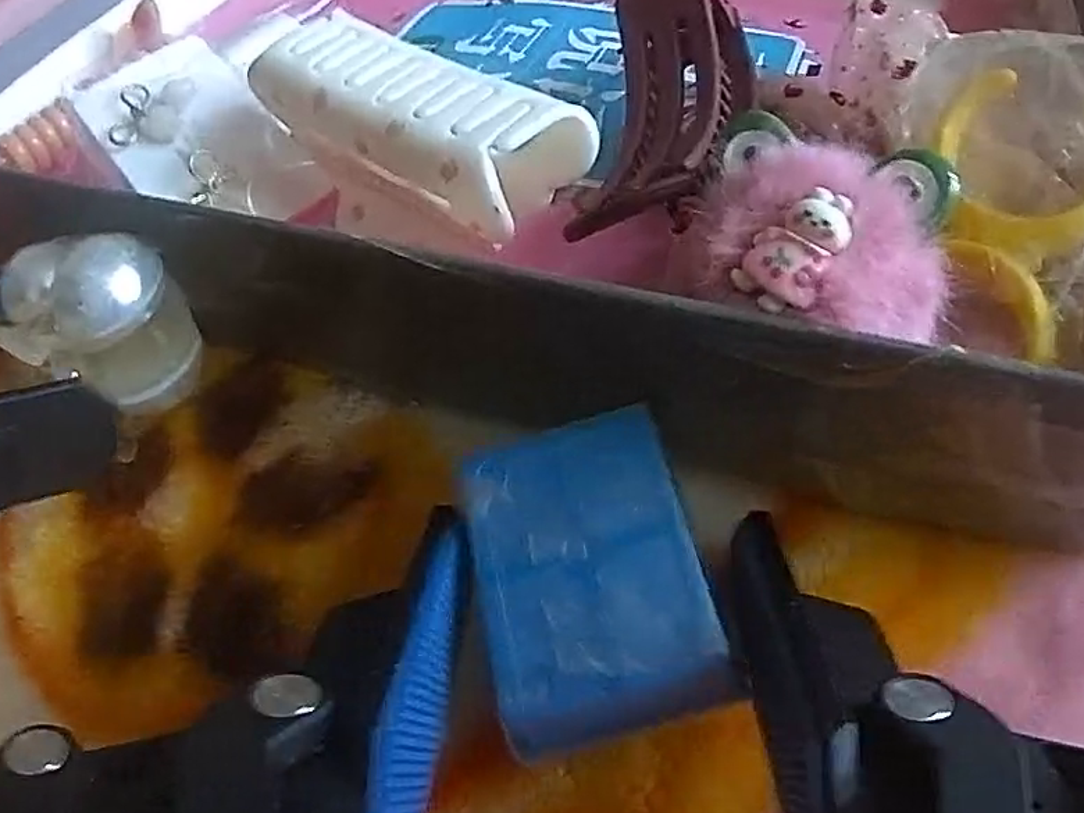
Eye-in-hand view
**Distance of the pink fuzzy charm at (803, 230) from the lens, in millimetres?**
109 mm

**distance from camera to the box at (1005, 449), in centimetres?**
11 cm

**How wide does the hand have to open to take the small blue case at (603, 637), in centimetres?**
3 cm

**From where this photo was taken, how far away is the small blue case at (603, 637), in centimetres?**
10 cm

